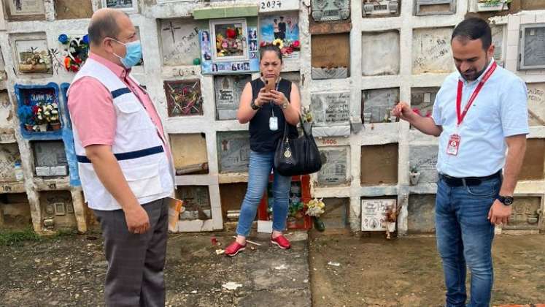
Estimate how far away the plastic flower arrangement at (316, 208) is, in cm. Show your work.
Endpoints: (306, 207), (325, 207)
True span ~ 16.2 cm
Apparent span = 325 - 306 = 19 px
Focal length ~ 460 px
Depth = focal length * true span / apparent span = 460 * 16.2 / 19 = 392.2 cm
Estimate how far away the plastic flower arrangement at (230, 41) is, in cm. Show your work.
Endpoints: (229, 26), (229, 56)
True span ~ 24.8 cm
Apparent span = 56 - 26 = 30 px
Depth = focal length * true span / apparent span = 460 * 24.8 / 30 = 380.3 cm
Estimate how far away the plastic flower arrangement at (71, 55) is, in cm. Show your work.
Endpoints: (74, 37), (74, 72)
True span ~ 28.7 cm
Apparent span = 72 - 37 = 35 px
Depth = focal length * true span / apparent span = 460 * 28.7 / 35 = 377.2 cm
